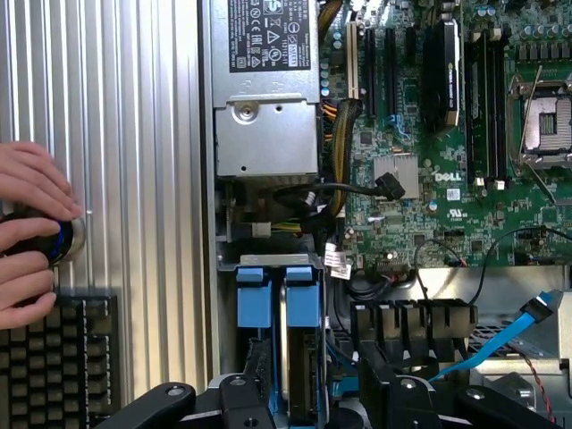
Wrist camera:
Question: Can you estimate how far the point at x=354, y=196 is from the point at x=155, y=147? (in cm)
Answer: About 22.6 cm.

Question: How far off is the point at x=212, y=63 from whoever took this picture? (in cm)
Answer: About 21.7 cm.

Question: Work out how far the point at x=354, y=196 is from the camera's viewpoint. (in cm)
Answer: About 36.4 cm.

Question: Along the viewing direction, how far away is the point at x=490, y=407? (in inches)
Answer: About 3.8 in.

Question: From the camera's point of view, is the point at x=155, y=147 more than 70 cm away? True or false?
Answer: False.

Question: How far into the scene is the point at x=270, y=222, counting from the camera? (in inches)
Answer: About 11.2 in.

